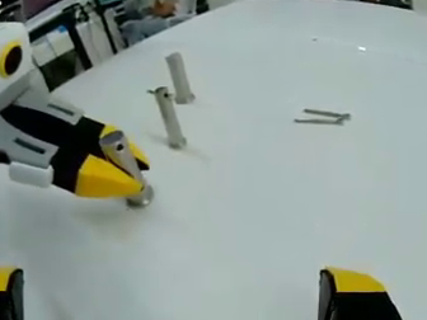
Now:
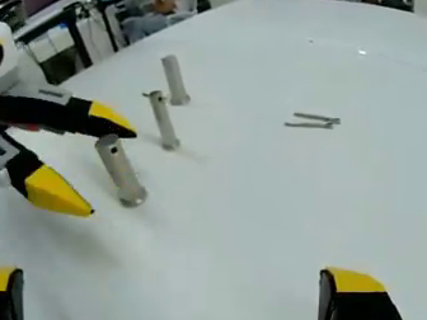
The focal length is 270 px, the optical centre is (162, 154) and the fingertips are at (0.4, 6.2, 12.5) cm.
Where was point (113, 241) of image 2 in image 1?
[118, 242]
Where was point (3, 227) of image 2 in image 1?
[3, 229]
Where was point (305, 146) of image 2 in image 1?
[312, 144]
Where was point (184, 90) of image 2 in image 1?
[189, 89]
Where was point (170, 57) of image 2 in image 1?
[175, 55]
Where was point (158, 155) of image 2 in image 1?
[164, 154]
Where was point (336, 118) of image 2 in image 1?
[346, 114]
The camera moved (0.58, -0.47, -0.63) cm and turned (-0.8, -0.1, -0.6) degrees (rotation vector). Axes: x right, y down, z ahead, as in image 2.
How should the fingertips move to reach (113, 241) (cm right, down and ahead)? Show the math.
Same point in image 1: (118, 242)
Lens distortion: small
Corrected for the turn = (118, 242) rotated by (0.8, 0.1, 0.6) degrees = (118, 237)
Parallax in x = 118 - 113 = 5 px, too small to triangulate
Depth ~ 20.5 cm
Right of the camera ~ -3.9 cm
Down from the camera ~ 7.0 cm
Offset = (right, down, depth) - fingertips = (-3.9, 7.0, 20.5) - (0.4, 6.2, 12.5) = (-4.3, 0.8, 8.0) cm
Between the fingers? no
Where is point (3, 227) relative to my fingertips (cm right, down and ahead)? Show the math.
Same point in image 1: (3, 229)
Lens distortion: too large to triangulate
Depth ~ 25.4 cm
Right of the camera ~ -17.7 cm
Down from the camera ~ 8.2 cm
Offset = (right, down, depth) - fingertips = (-17.7, 8.2, 25.4) - (0.4, 6.2, 12.5) = (-18.1, 2.0, 12.9) cm
Between the fingers? no
